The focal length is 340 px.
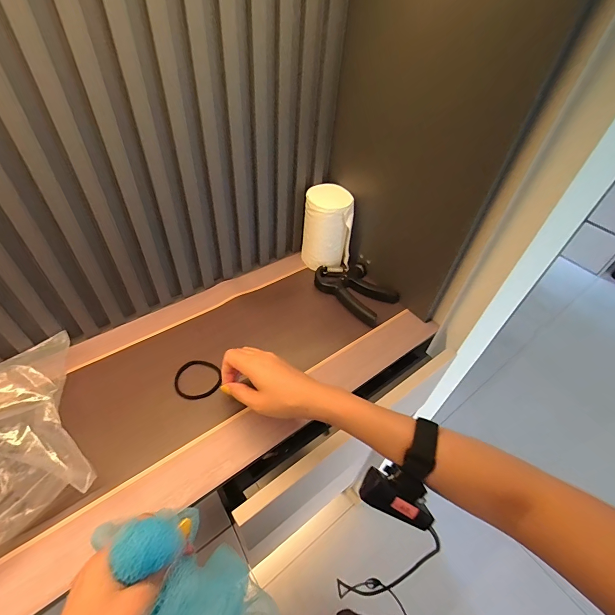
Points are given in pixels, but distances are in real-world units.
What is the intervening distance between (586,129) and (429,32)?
0.207m

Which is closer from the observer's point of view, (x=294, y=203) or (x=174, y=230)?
(x=174, y=230)

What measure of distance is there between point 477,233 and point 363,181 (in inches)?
8.61

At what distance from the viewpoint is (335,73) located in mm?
482

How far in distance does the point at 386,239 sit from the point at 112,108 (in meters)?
0.430

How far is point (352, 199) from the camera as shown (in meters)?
0.568

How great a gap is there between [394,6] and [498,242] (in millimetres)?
315

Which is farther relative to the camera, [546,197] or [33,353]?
[33,353]

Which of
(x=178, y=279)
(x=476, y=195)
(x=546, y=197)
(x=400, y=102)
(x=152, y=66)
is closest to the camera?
(x=152, y=66)

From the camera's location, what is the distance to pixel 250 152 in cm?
47.6

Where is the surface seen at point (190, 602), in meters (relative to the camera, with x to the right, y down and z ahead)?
(-0.086, 0.216, 0.250)

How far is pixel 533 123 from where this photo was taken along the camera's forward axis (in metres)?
0.351

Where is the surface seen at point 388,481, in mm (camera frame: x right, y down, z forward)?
(79, 170, 334)

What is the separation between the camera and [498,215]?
42.4cm

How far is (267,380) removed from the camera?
366 mm

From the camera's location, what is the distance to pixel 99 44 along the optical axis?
0.313 m

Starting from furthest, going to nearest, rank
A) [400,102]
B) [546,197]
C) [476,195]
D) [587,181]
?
1. [587,181]
2. [400,102]
3. [476,195]
4. [546,197]

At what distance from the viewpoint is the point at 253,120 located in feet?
1.475

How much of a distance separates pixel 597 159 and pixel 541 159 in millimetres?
527

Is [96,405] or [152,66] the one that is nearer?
[152,66]

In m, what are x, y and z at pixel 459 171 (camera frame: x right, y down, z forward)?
(0.196, -0.176, 0.442)

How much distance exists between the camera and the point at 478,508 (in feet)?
1.063

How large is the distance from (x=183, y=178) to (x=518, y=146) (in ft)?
1.297
